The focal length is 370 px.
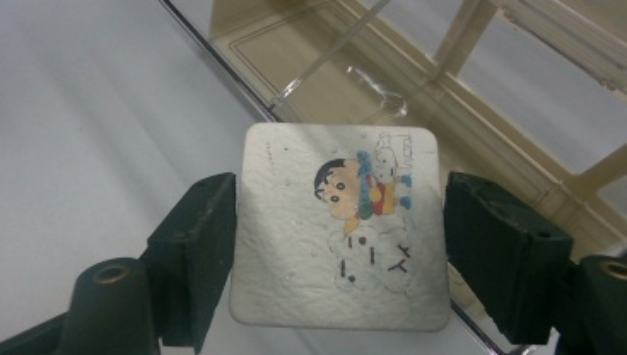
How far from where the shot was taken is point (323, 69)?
0.276m

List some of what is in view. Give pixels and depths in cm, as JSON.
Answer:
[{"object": "square cartoon card", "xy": [339, 224], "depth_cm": 8.7}]

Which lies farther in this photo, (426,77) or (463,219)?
(426,77)

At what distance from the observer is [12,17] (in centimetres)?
26.9

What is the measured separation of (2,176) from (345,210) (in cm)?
21.9

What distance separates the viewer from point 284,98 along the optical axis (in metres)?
0.255

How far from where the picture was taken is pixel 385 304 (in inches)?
3.23

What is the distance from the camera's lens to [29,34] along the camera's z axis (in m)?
0.263

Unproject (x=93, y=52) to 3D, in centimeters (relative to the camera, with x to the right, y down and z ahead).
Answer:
(-15.8, -9.0, 26.2)

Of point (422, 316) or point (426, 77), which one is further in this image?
point (426, 77)

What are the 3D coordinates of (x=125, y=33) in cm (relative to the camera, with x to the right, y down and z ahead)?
(-14.2, -10.9, 27.6)

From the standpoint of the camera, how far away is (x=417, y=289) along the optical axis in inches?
3.28

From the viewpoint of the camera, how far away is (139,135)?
232mm

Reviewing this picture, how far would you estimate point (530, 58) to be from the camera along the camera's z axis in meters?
0.315

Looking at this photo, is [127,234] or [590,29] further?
[127,234]

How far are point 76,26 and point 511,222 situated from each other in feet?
1.048

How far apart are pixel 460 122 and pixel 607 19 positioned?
15.1cm

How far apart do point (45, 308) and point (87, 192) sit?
6.4 centimetres
